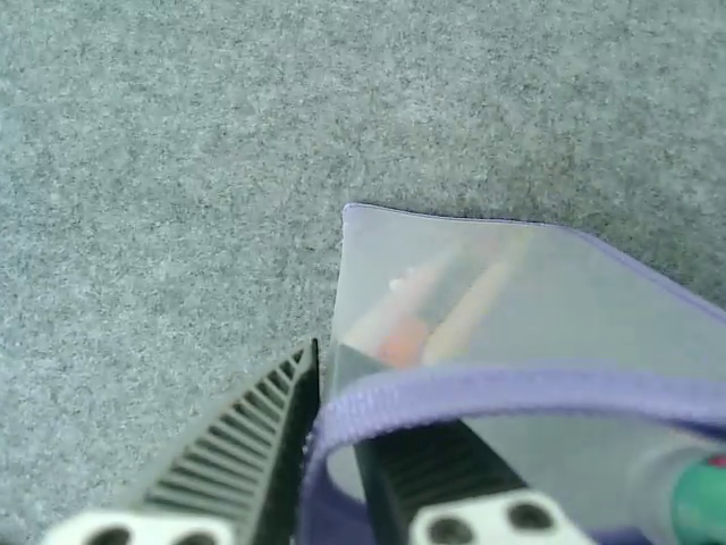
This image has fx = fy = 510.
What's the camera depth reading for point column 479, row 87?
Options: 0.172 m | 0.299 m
0.299 m
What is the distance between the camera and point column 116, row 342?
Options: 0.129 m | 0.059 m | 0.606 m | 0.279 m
0.279 m
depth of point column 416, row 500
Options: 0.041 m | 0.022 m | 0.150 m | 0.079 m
0.079 m
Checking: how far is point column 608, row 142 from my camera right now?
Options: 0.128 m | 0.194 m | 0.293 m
0.293 m
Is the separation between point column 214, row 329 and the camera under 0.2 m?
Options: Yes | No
No
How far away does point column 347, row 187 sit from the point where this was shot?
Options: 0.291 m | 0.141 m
0.291 m
